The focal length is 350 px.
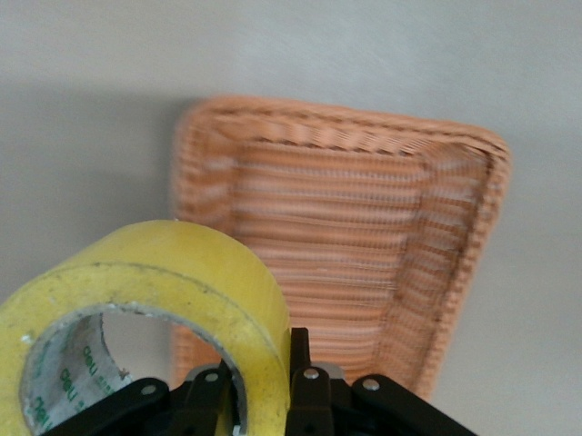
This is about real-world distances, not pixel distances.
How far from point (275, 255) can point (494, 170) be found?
0.19 m

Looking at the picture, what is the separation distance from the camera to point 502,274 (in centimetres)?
37.0

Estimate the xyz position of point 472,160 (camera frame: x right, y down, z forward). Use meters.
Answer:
(0.138, -0.046, 0.270)

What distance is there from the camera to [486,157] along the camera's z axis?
259 mm

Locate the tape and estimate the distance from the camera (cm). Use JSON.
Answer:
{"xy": [192, 282], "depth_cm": 10.2}

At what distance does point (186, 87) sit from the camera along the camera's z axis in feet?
0.89

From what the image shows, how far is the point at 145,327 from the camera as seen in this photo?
1.134 feet

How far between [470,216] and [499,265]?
0.12 metres

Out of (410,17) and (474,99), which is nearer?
(410,17)

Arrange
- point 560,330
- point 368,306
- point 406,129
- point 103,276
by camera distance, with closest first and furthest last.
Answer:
point 103,276, point 406,129, point 368,306, point 560,330

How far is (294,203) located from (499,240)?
8.47 inches

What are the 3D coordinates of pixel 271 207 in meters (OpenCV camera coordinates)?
(-0.019, -0.010, 0.309)

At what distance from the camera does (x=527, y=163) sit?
12.78 inches

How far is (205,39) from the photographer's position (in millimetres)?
259

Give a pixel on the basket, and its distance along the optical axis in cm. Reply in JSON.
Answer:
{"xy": [364, 236], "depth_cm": 33.0}

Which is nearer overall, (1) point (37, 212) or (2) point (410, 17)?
(2) point (410, 17)

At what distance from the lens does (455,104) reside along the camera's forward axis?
298mm

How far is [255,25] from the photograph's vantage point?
10.23 inches

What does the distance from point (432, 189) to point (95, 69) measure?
11.31 inches
